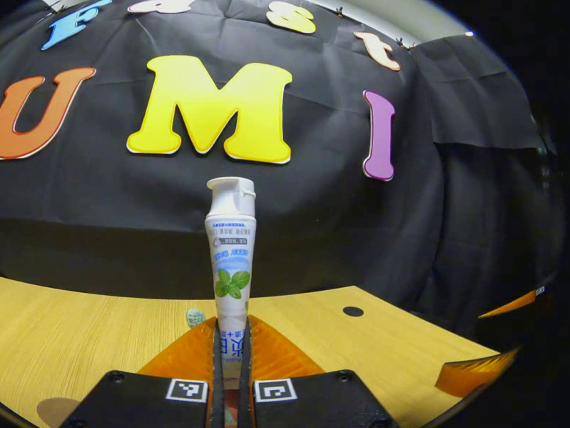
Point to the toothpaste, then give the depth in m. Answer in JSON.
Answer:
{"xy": [231, 251], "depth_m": 0.115}

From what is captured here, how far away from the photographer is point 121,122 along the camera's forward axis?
1.130 ft

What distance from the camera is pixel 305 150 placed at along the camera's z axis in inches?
19.62

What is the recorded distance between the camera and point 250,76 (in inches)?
17.54

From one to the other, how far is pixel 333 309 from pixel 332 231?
0.697 feet

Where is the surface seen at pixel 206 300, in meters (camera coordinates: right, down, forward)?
(-0.172, 0.224, 0.461)

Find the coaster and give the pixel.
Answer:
(60, 409)

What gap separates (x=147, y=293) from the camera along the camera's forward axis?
0.40 metres

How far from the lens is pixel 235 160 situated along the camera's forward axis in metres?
0.44

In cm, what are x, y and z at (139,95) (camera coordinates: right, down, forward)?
(-29.4, -30.6, 35.9)

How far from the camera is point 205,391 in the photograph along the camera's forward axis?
5.2cm

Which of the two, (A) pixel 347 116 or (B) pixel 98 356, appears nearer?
(B) pixel 98 356

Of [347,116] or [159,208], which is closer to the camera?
[159,208]

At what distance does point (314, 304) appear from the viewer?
50.7 centimetres

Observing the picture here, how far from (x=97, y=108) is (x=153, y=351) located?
559 millimetres

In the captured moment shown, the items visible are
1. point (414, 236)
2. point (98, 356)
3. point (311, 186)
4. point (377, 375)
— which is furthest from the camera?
point (414, 236)

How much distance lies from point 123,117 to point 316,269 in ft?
1.97

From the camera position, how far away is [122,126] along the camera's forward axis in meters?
0.35

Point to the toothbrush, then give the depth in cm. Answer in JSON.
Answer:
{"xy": [195, 315], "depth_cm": 16.0}

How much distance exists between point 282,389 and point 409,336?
474 millimetres
